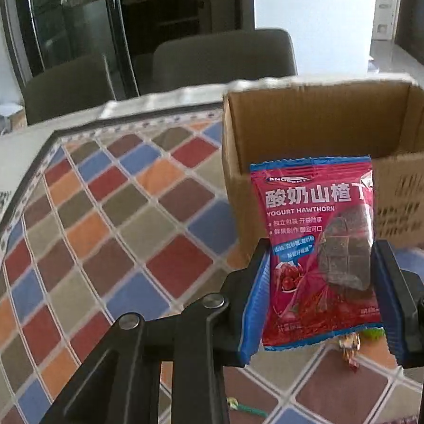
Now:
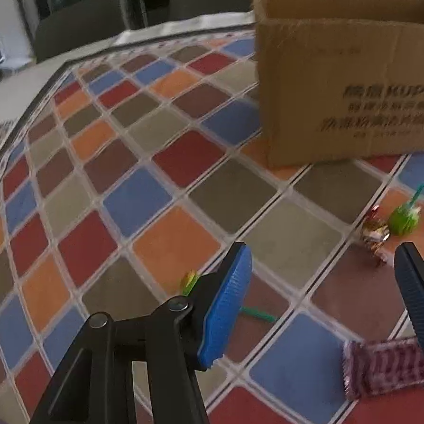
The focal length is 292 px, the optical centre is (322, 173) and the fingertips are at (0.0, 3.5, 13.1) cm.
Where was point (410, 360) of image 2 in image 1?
out of view
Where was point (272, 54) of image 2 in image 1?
[242, 198]
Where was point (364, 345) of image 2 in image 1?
out of view
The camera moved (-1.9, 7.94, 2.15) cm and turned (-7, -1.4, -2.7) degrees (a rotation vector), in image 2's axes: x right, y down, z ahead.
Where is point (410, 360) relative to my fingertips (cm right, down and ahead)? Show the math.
Same point in image 1: out of view, so can't triangulate
Depth by eye: about 17.0 cm
Right of the camera: about 6.2 cm
Down from the camera: about 13.3 cm
Offset = (right, down, depth) - fingertips = (6.2, 13.3, 17.0) - (0.0, 3.5, 13.1) = (6.2, 9.8, 3.9) cm
Between the fingers? no
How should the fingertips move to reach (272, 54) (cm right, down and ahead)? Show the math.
Same point in image 1: (242, 198)
Lens distortion: too large to triangulate
Depth by eye: about 19.1 cm
Right of the camera: about -3.5 cm
Down from the camera: about -8.3 cm
Offset = (right, down, depth) - fingertips = (-3.5, -8.3, 19.1) - (0.0, 3.5, 13.1) = (-3.5, -11.8, 6.0) cm
Between the fingers? no
